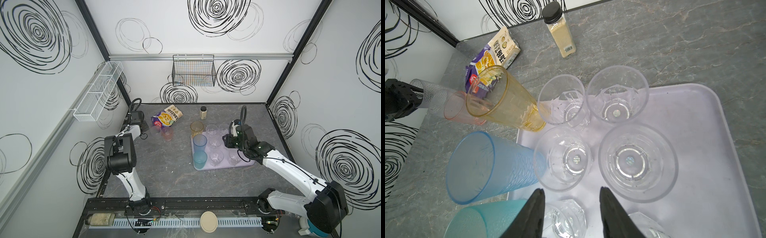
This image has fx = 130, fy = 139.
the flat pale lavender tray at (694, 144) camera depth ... 211 mm
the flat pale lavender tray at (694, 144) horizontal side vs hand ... Right
